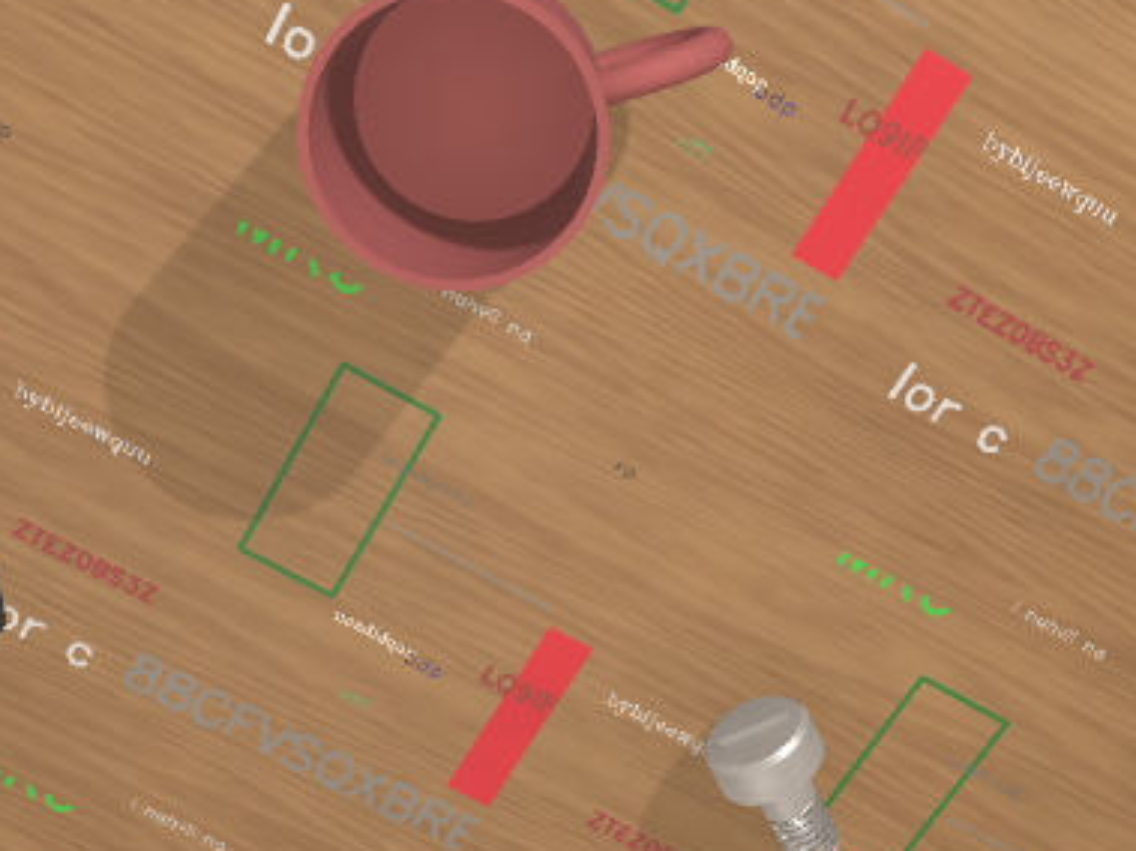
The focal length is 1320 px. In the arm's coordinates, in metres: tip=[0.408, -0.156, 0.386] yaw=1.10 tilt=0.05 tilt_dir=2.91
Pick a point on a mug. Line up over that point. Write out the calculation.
Mug: at (472, 124)
Spot straight below the gripper: (607, 90)
Gap right in the picture ~ -0.042 m
Gap up in the picture ~ -0.009 m
Picture right, in the arm's axes = (cos(yaw), sin(yaw)) = (cos(1.10), sin(1.10)) = (0.454, 0.891)
Picture up, in the arm's axes = (-sin(yaw), cos(yaw)) = (-0.891, 0.454)
Move = gap right * picture right + gap up * picture up = -0.042 * (0.454, 0.891) + (-0.009) * (-0.891, 0.454) = (-0.011, -0.042) m
Target = tip + move = (0.408, -0.156) + (-0.011, -0.042) = (0.397, -0.198) m
Distance to move = sqrt((-0.011)**2 + (-0.042)**2) = 0.043 m
Lined up before the move (within 0.02 m)? 0.043 >= 0.02, so no
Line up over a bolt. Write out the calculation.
Bolt: at (774, 774)
Spot straight below the gripper: (607, 90)
Gap right in the picture ~ 0.051 m
Gap up in the picture ~ -0.215 m
Picture right, in the arm's axes = (cos(yaw), sin(yaw)) = (cos(1.10), sin(1.10)) = (0.454, 0.891)
Picture up, in the arm's axes = (-sin(yaw), cos(yaw)) = (-0.891, 0.454)
Move = gap right * picture right + gap up * picture up = 0.051 * (0.454, 0.891) + (-0.215) * (-0.891, 0.454) = (0.215, -0.052) m
Target = tip + move = (0.408, -0.156) + (0.215, -0.052) = (0.623, -0.208) m
Distance to move = sqrt(0.215**2 + (-0.052)**2) = 0.221 m
Lined up before the move (within 0.02 m)? 0.221 >= 0.02, so no
